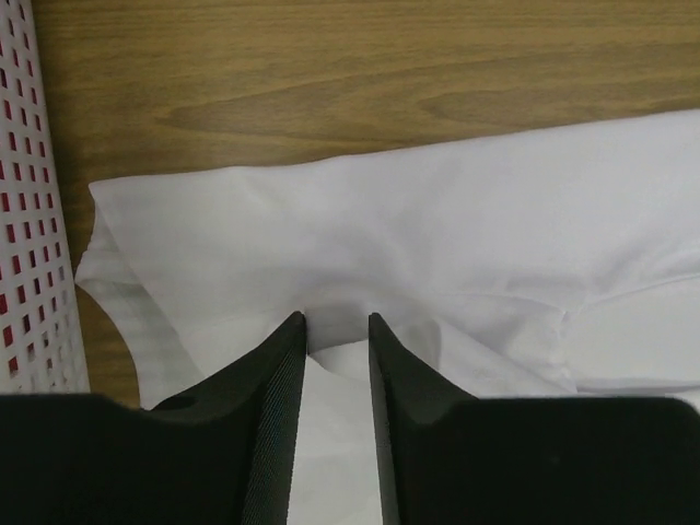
- the depth at pixel <406, 354>? I need it in millimeters. Digits only.
= 103
- Pixel <62, 317> vs pixel <101, 313>: is the first one nearer the camera? True or false?
= true
- From this vantage point, how far off is pixel <221, 104>? I need it in millimeters. Digits only.
= 197
- Find the depth of pixel <518, 198>. I need it in millimeters. Digits only.
= 210
- In three-dimensional space, how far apart are pixel <101, 313> and pixel <518, 198>? I need it in millimeters. Digits only.
= 215
- What's the camera's distance to pixel <462, 300>? I need it in millimeters. Digits only.
= 218
- Say the depth of pixel <293, 170>. I need it in millimeters. Digits only.
= 202
